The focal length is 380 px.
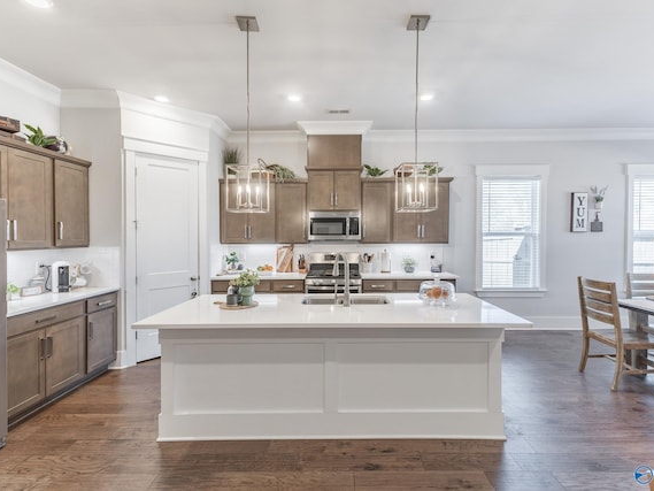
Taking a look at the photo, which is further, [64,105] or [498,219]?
[498,219]

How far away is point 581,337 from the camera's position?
5.19 m

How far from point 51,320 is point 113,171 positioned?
5.54ft

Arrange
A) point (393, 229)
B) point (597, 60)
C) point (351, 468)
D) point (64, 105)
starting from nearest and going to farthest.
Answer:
point (351, 468) < point (597, 60) < point (64, 105) < point (393, 229)

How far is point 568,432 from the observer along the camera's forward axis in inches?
107

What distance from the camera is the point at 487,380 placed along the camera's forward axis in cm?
261

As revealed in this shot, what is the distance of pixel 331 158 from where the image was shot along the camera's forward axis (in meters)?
5.33

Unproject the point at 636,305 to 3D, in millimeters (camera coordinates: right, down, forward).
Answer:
(3038, 587, 3689)

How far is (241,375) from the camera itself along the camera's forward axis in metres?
2.68

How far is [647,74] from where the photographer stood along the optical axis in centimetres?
362

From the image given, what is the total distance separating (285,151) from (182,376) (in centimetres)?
392

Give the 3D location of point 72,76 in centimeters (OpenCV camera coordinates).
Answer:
(-246, -164, 381)

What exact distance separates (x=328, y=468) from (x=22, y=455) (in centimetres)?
200

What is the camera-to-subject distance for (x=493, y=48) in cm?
317

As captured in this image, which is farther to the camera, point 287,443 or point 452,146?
point 452,146

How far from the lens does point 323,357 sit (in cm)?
267

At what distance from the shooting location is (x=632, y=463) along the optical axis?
7.68 ft

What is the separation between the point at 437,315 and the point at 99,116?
4039 mm

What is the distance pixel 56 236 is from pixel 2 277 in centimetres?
126

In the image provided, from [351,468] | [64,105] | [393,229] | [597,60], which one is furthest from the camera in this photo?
[393,229]

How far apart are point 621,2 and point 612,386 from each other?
3.14 metres

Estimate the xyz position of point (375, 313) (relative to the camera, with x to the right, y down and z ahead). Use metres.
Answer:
(0.34, 0.47, 2.65)

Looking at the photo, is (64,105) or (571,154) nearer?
(64,105)
